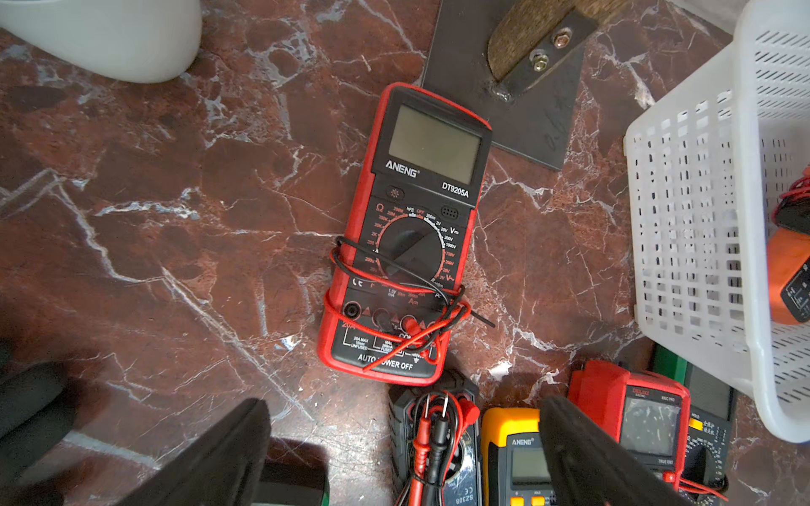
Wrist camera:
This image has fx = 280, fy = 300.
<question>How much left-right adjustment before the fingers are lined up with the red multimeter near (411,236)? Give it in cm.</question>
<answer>Right: 0.6 cm</answer>
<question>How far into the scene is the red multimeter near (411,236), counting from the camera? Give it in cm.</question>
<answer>Approximately 18.9 cm</answer>
